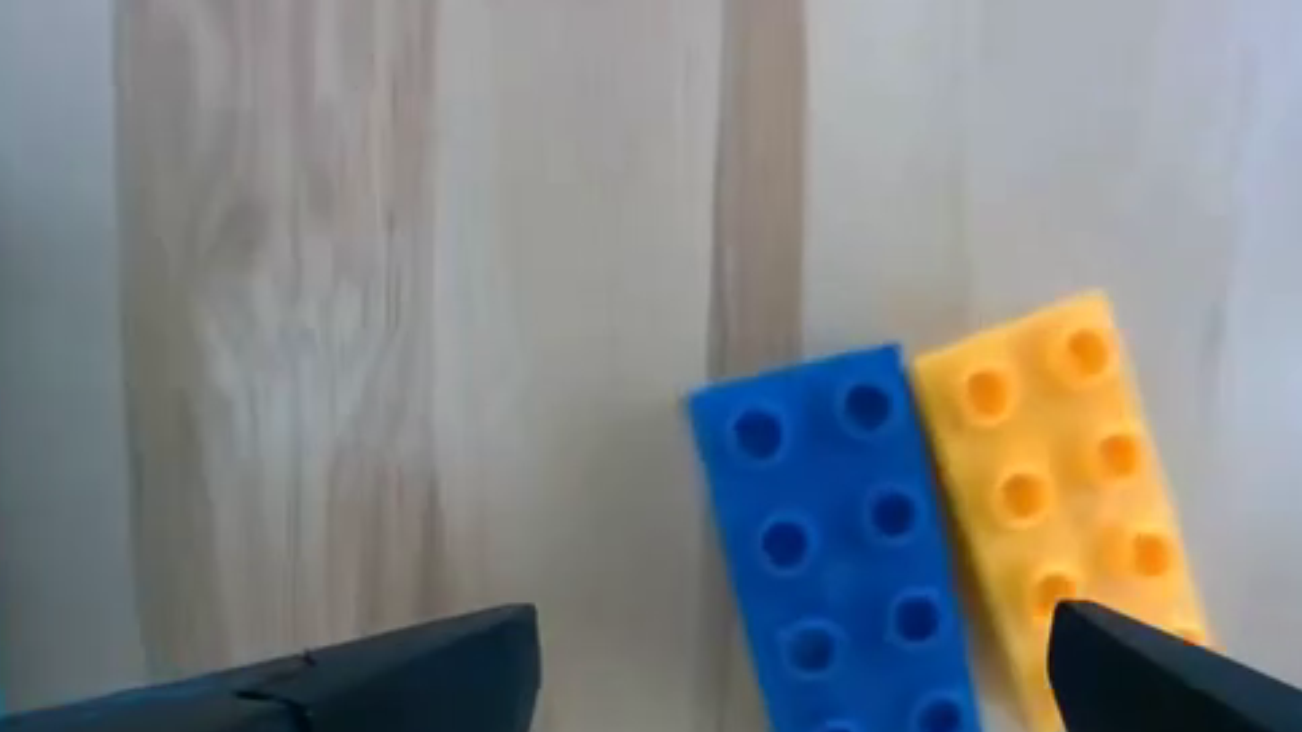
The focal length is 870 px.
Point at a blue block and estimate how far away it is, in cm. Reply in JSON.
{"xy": [832, 563], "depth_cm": 12.3}
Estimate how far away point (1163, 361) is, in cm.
15.3
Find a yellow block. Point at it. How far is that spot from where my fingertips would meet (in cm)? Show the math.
Where the fingertips would meet: pixel (799, 644), depth ≈ 11.0 cm
Yellow block: pixel (1066, 499), depth ≈ 12.7 cm
Ahead = object depth - fingertip depth = 12.7 - 11.0 = 1.7 cm
Right of the fingertips ≈ 4.1 cm
Down from the fingertips ≈ -1.8 cm
Distance = sqrt(ahead^2 + right^2 + down^2) = sqrt(1.7^2 + 4.1^2 + (-1.8)^2) = 4.8 cm
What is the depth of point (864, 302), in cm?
14.5
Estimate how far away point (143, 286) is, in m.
0.131
